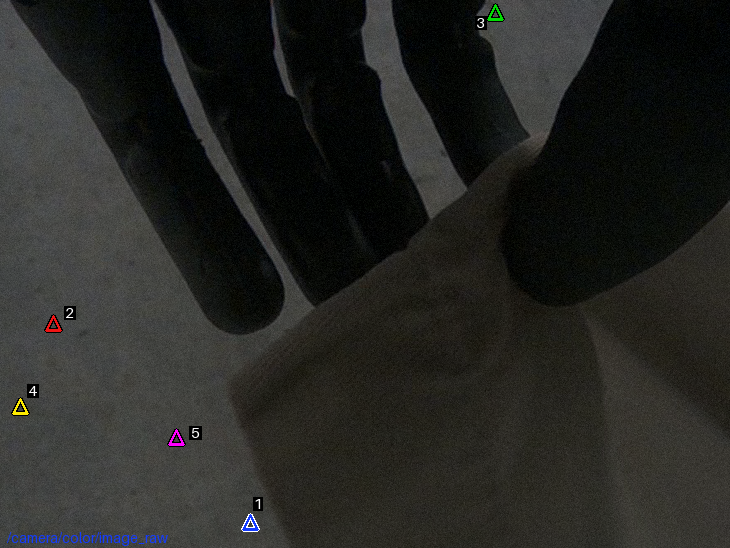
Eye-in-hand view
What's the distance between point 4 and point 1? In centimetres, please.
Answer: 25.9 cm.
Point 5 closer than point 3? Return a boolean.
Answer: True
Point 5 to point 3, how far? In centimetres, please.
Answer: 77.1 cm.
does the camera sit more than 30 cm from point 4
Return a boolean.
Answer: True
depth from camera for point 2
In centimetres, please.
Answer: 67.9 cm.
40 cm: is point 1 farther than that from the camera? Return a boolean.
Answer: True
